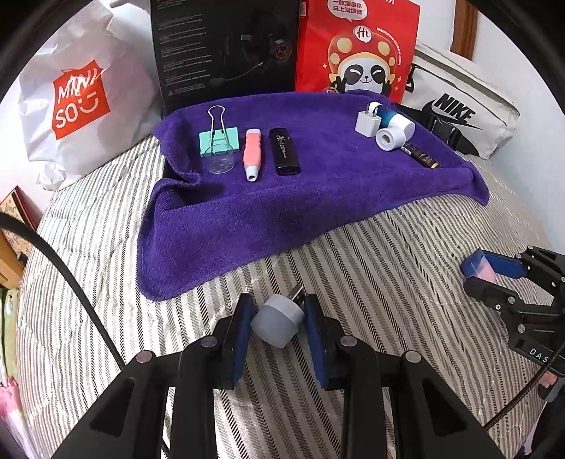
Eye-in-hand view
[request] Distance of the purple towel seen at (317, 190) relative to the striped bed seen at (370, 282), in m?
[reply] The actual distance between the striped bed seen at (370, 282) and the purple towel seen at (317, 190) is close to 0.070 m.
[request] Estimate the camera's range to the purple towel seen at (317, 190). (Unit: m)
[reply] Seen from the camera, the purple towel seen at (317, 190) lies at a depth of 0.130 m.
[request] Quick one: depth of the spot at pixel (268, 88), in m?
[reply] The z-distance from the camera to the spot at pixel (268, 88) is 0.274 m.
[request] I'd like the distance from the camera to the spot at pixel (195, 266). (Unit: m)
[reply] Relative to the camera, the spot at pixel (195, 266) sits at a depth of 0.128 m.
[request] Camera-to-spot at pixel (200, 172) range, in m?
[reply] The distance between the lens and the spot at pixel (200, 172) is 0.186 m.
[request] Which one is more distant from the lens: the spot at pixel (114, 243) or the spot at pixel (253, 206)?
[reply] From the camera's viewpoint, the farther of the spot at pixel (114, 243) and the spot at pixel (253, 206) is the spot at pixel (114, 243).
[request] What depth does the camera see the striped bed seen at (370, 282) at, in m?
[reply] The z-distance from the camera to the striped bed seen at (370, 282) is 0.135 m.
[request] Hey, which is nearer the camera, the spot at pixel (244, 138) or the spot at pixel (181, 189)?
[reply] Depth-wise, of the spot at pixel (244, 138) and the spot at pixel (181, 189), the nearer is the spot at pixel (181, 189).
